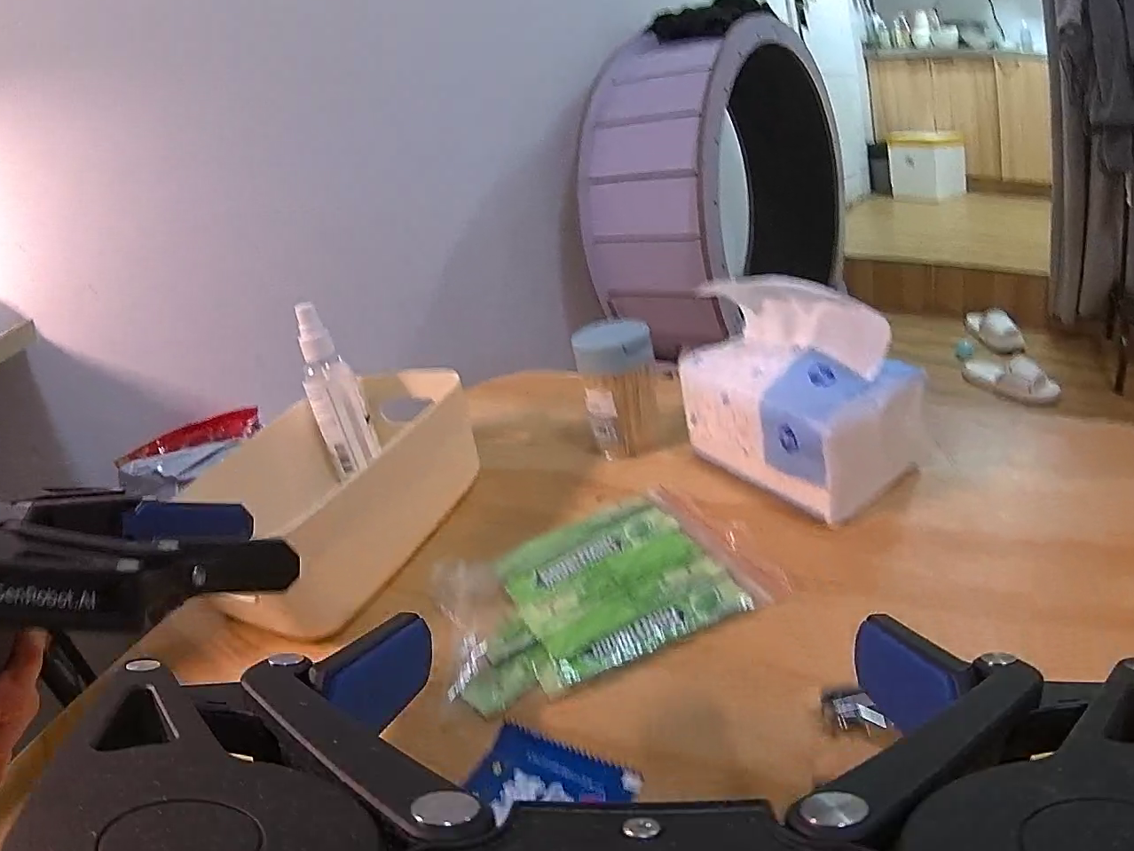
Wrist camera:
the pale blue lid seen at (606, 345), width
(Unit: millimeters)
roughly 44 millimeters

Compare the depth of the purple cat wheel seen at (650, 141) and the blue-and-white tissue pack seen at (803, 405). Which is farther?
the purple cat wheel

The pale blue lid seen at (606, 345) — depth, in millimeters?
roughly 367 millimeters

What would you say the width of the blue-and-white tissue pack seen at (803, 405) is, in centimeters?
roughly 12.7 centimeters

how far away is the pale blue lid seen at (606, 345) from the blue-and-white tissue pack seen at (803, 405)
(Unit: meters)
roughly 0.123 meters

